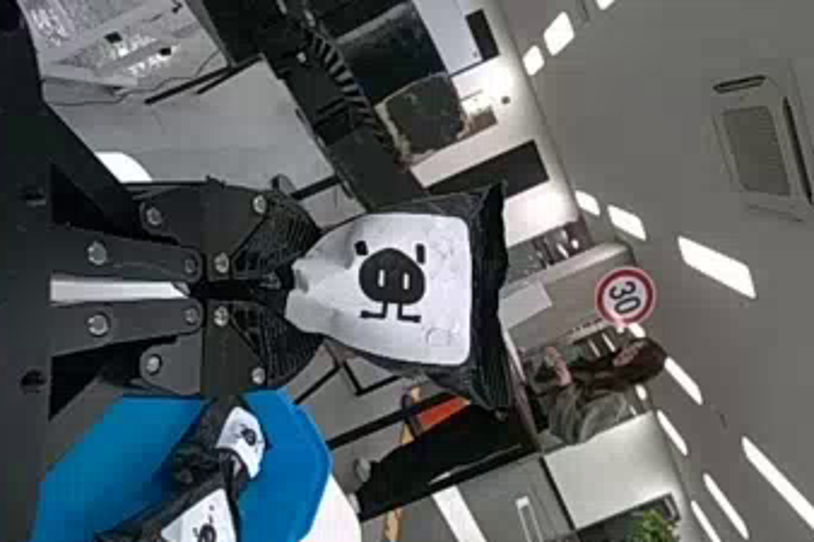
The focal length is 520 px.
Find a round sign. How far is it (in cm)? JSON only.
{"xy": [627, 290], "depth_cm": 388.2}
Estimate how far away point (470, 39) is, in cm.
629.8
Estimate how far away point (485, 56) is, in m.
6.313
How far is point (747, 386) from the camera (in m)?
4.447
